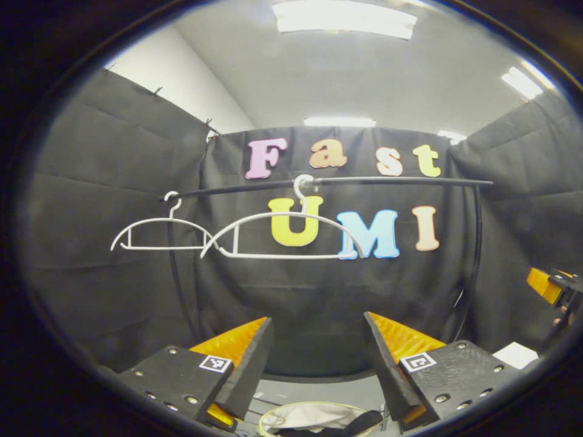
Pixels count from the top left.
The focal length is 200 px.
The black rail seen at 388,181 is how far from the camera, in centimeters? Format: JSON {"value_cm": 38.4}
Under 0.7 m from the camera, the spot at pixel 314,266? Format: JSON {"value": false}
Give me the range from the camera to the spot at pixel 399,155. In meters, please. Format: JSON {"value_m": 1.045}
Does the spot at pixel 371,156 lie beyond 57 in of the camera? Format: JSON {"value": false}
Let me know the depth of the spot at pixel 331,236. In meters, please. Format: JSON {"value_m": 1.063}
